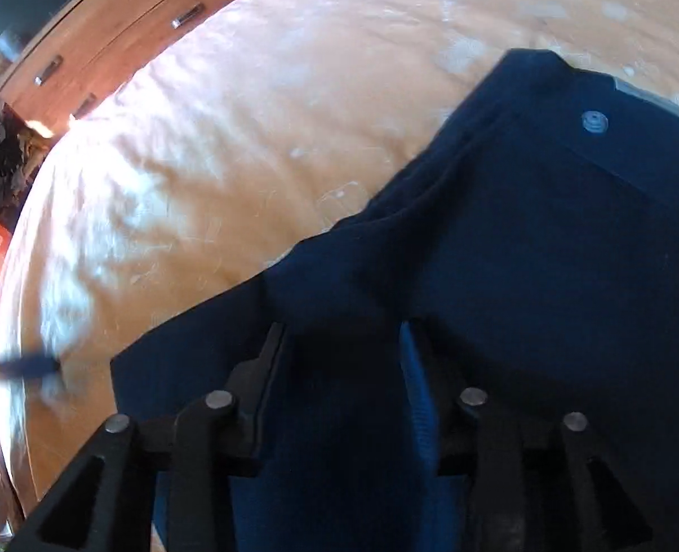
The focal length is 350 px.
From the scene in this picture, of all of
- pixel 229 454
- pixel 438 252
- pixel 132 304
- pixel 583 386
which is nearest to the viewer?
pixel 229 454

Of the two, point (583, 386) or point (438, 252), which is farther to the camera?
point (438, 252)

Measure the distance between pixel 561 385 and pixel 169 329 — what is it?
0.153 meters

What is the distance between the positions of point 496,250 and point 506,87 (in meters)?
0.096

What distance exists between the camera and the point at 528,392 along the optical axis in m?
0.095

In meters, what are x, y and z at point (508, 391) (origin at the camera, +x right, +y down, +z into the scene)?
(0.054, 0.038, 0.098)

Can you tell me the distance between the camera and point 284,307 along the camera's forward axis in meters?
0.131

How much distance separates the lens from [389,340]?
0.117m

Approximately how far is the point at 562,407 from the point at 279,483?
95 mm

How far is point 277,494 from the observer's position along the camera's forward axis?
9.9cm

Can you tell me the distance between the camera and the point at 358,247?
0.128 metres

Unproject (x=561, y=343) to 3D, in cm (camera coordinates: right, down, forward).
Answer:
(7.3, 2.3, 9.6)

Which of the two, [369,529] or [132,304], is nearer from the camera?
[369,529]

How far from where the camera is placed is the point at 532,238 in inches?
4.42

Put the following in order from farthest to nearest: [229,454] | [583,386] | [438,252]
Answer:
[438,252] > [583,386] > [229,454]

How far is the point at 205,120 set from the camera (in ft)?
0.725

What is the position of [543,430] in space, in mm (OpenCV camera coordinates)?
(48, 37, 66)

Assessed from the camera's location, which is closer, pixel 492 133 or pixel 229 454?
pixel 229 454

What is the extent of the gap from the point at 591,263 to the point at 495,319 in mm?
43

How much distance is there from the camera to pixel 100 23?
0.646 m

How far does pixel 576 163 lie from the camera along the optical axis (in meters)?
0.116

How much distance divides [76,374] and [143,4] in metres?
1.089

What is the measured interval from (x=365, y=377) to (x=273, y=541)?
68 mm
